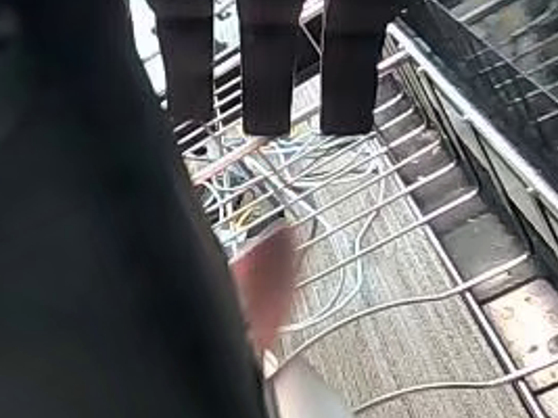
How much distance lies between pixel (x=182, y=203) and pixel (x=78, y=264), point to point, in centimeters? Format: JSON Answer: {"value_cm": 1.2}
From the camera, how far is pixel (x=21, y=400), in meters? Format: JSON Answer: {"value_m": 0.062}
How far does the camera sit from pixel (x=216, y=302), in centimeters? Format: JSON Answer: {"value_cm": 6.8}
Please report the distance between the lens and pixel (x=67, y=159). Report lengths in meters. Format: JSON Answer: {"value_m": 0.053}
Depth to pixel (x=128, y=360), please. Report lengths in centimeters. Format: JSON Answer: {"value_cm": 6.3}
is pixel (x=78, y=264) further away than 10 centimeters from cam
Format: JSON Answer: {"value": false}
